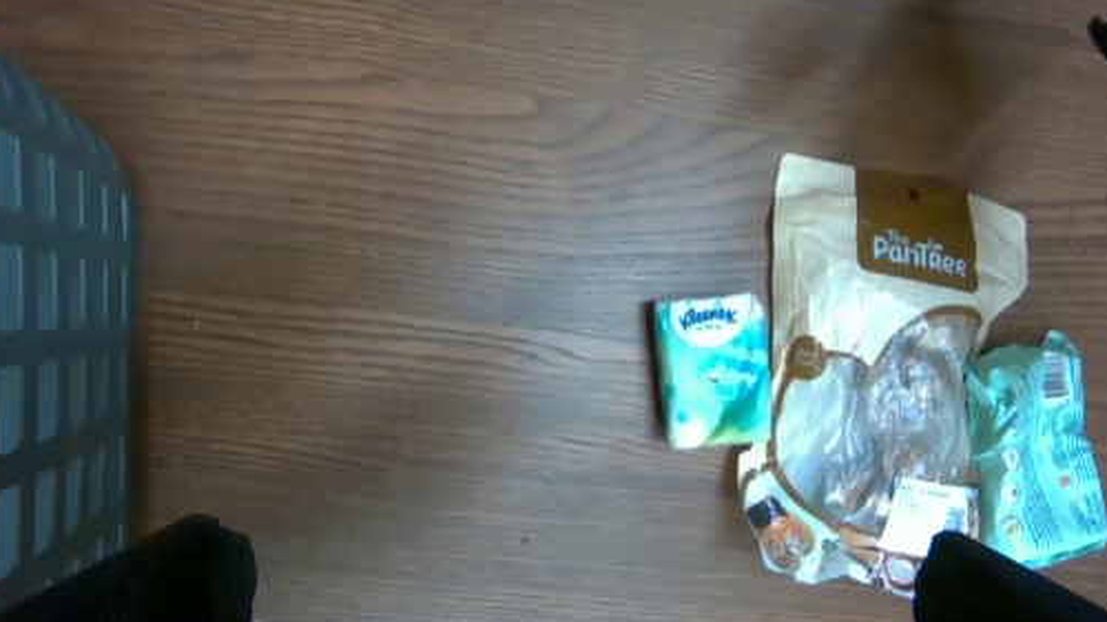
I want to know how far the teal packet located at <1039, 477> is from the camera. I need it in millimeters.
392 mm

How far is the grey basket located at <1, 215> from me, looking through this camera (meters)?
0.203 m

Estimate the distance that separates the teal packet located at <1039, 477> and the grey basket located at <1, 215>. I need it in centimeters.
47.4 cm

